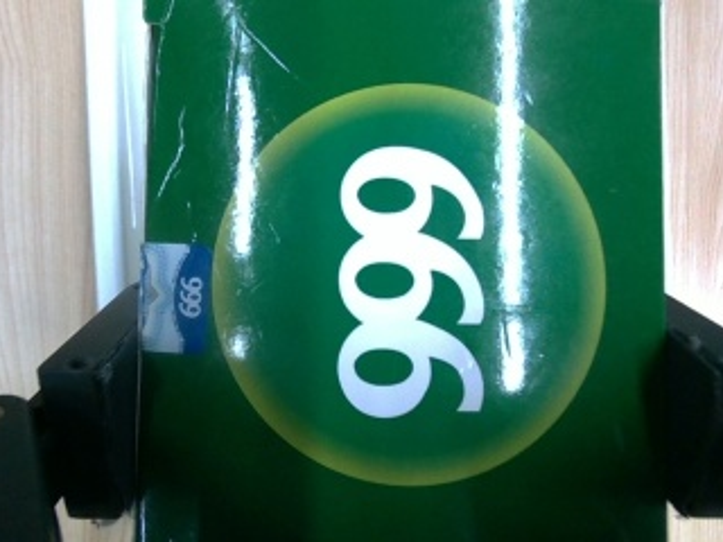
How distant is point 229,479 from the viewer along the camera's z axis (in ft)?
0.24

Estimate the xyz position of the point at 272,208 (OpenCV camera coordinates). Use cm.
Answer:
(-1.3, -0.9, 7.2)

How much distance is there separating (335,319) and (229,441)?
2.4 cm

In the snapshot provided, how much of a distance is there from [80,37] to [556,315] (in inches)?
10.46

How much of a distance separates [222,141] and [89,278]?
204 mm

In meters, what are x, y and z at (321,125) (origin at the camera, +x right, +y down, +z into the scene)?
(-0.006, -0.022, 0.072)

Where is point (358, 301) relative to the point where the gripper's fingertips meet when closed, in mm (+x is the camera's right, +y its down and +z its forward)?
(-5, -2, -40)

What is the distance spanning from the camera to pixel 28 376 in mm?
232

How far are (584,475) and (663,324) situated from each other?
0.03 meters

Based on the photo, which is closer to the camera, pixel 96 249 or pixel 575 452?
pixel 575 452

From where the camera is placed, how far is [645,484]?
7.6cm

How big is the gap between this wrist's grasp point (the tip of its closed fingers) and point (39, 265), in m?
0.20

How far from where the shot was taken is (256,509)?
72 mm

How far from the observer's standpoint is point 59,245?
0.23 m

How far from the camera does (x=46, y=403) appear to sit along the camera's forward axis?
6.3 cm

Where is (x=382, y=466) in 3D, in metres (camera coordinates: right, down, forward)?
(0.003, 0.029, 0.073)

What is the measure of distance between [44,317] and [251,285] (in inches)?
8.46

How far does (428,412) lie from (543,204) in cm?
3.5

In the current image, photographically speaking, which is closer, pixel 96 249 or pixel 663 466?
pixel 663 466

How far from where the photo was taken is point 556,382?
7.4cm

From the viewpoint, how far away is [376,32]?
0.239ft

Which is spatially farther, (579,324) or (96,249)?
(96,249)

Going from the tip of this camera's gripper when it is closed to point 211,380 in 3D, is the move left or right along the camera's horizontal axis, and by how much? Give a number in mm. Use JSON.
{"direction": "left", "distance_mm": 27}

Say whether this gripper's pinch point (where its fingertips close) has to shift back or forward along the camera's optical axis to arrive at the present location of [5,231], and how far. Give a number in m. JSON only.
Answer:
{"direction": "forward", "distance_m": 0.117}

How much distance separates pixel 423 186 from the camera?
73mm
